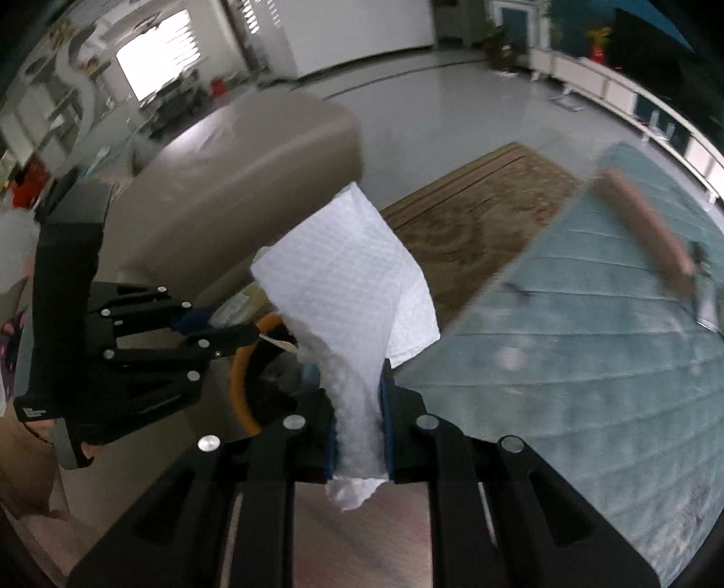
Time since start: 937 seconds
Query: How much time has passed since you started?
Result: 937 seconds have passed since the start.
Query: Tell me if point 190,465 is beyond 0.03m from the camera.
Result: Yes
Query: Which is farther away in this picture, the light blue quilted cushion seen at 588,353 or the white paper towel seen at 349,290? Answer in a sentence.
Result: Measured from the camera, the farther of the light blue quilted cushion seen at 588,353 and the white paper towel seen at 349,290 is the light blue quilted cushion.
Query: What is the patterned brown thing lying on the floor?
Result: It is a rug.
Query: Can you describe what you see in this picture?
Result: I see a black gripper holding a white paper towel in a living room, with a beige sofa, another black gripper on the left, a patterned rug and a blue-green quilted surface.
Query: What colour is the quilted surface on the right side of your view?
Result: The quilted surface is a light blue-green colour.
